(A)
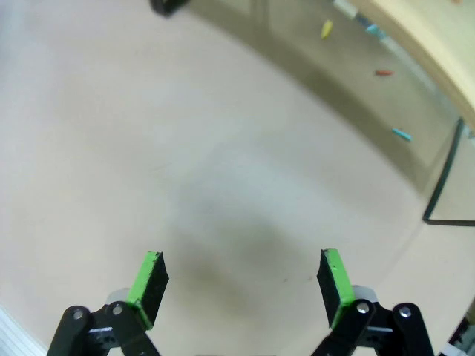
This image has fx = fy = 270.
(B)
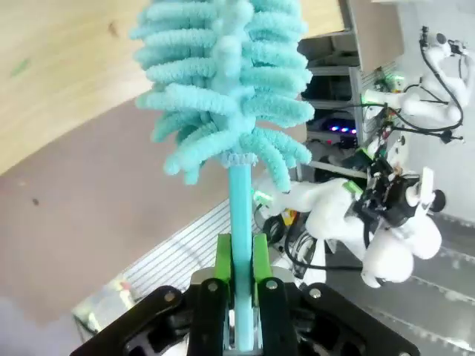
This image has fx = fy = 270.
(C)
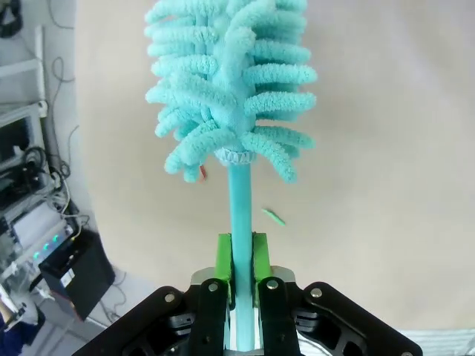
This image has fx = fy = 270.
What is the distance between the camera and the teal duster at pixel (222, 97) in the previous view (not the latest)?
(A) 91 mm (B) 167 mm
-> (A)
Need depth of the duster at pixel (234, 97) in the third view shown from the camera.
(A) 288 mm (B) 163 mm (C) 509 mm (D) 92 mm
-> (D)
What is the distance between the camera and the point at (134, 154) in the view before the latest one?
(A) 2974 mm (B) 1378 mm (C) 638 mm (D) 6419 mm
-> (C)
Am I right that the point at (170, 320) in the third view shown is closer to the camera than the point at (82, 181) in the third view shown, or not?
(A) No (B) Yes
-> (B)
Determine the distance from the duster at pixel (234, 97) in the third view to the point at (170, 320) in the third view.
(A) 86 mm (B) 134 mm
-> (A)
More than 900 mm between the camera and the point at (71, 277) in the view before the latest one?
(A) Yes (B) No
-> (B)
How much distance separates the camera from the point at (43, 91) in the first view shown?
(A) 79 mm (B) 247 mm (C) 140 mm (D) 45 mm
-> (B)
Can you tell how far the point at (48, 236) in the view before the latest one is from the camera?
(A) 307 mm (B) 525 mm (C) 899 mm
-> (B)
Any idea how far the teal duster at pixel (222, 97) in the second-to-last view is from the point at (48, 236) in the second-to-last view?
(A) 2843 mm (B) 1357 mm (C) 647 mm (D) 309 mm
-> (C)
